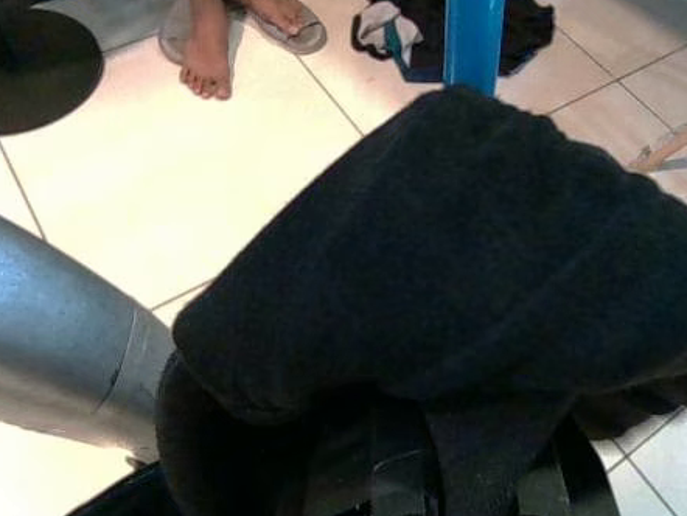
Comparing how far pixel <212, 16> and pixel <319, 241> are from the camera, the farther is pixel <212, 16>.
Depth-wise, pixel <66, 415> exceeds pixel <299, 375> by 0.239 m.
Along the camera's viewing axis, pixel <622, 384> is 0.069 m out.
